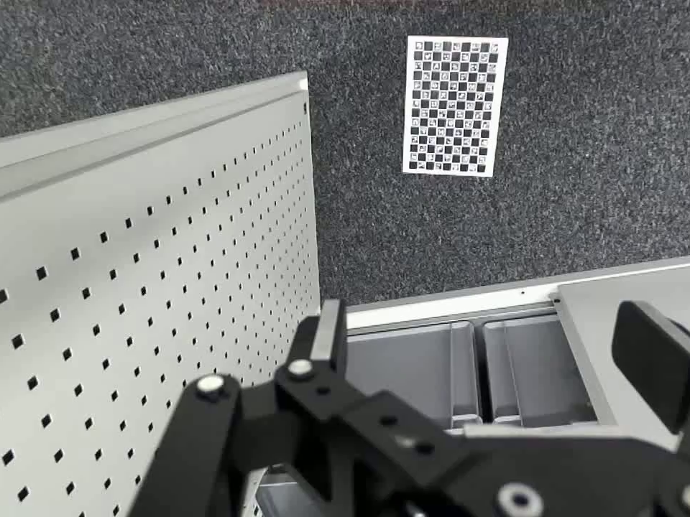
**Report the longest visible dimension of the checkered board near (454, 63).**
~30.1 cm.

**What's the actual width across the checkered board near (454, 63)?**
~21.4 cm.

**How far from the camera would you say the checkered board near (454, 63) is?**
~108.3 cm.

